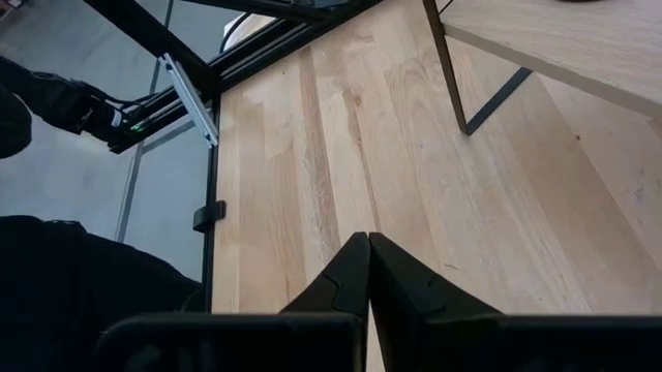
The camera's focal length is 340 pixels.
Input: Which lies at a shorter distance from the camera: the spot at pixel <417, 138> or the spot at pixel <147, 156>?
Output: The spot at pixel <417, 138>.
Input: distance camera the spot at pixel <142, 197>
In cm, please. Roughly is fine.
Output: 211 cm.
Input: Depth reading at the spot at pixel <317, 202>? In cm, please. Roughly is fine.
Output: 39 cm.
Input: Out of the spot at pixel <296, 189> and the spot at pixel <557, 67>, which one is the farther away?
Output: The spot at pixel <296, 189>.
Input: What's the 3D distance the spot at pixel <296, 189> to the spot at pixel <557, 67>? In cm, please. Roughly is fine.
Output: 30 cm.
Input: What's the distance from my viewpoint to the spot at pixel <274, 21>? In cm, please. Roughly is fine.
Output: 54 cm.
Input: How far is it from the spot at pixel <317, 202> over to the spot at pixel <417, 138>? In cm, please. Roughly is fine.
Output: 13 cm.
